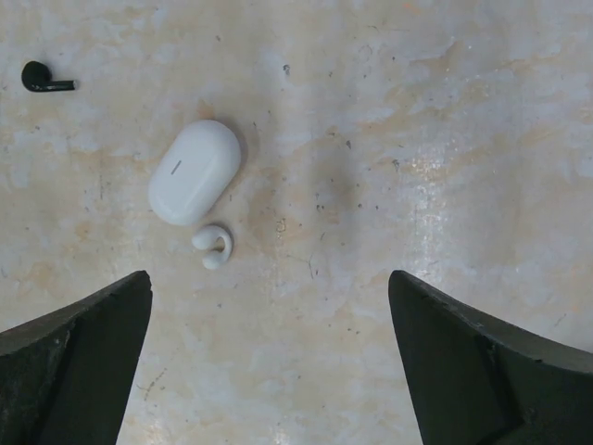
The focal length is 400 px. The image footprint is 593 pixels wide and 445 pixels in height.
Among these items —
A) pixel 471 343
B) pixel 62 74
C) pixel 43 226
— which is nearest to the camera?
pixel 471 343

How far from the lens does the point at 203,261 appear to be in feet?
0.82

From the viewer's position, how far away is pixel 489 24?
221 millimetres

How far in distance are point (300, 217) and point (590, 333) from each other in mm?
189

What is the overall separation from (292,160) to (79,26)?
155 millimetres

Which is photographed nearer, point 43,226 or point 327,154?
point 327,154

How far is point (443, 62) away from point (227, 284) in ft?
0.61

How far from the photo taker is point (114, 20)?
236 mm

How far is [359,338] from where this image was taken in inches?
10.25

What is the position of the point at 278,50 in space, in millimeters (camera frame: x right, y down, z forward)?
(-11, -100, 232)

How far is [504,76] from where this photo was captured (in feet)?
0.74

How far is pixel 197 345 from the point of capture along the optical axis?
0.27 m

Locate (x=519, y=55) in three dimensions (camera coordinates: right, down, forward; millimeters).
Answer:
(121, -91, 222)

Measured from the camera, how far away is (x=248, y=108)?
0.24 metres

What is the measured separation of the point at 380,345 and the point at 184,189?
6.17 inches

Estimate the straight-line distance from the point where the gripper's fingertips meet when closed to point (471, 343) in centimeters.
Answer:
7.7

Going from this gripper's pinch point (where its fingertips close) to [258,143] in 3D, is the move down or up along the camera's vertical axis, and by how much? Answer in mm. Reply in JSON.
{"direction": "up", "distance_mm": 69}

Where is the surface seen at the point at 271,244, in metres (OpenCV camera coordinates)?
(-0.016, 0.014, 0.253)

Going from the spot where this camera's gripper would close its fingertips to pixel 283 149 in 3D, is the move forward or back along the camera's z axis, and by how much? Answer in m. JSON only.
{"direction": "forward", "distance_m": 0.094}

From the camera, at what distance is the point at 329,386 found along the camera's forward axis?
0.880 feet

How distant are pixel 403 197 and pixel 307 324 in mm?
102

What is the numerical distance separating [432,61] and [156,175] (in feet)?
0.56

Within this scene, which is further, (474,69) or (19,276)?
(19,276)

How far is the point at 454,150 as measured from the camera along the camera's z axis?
9.22 inches

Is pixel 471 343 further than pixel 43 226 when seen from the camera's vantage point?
No

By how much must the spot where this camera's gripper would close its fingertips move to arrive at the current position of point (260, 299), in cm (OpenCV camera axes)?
(-1.3, 2.9, 11.2)

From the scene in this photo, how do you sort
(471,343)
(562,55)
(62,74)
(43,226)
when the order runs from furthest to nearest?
1. (43,226)
2. (62,74)
3. (562,55)
4. (471,343)
